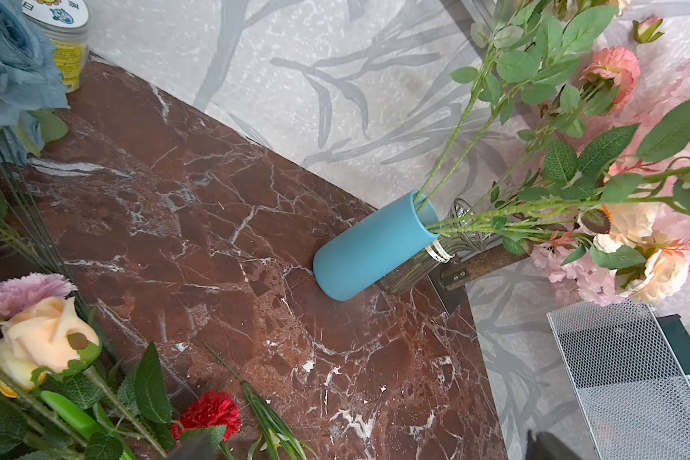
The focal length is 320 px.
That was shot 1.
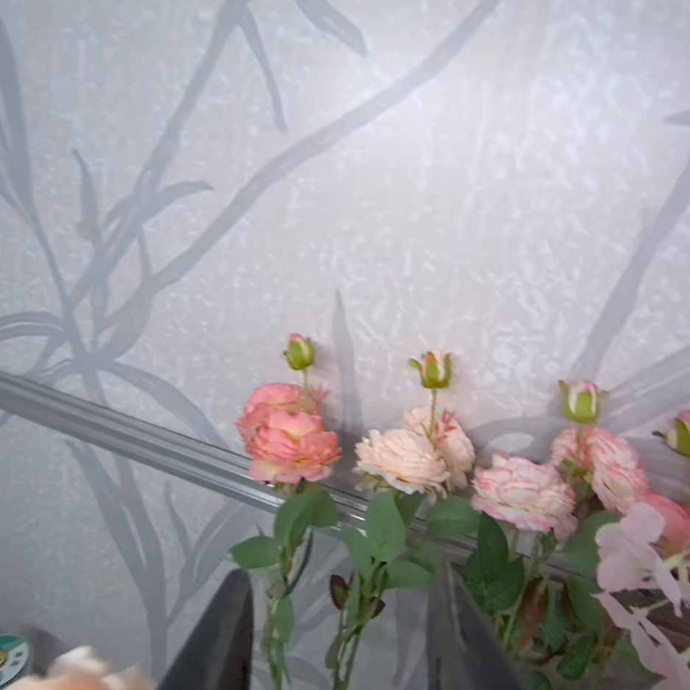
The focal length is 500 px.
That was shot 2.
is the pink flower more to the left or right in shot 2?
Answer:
right
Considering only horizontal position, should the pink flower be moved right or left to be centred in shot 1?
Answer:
right
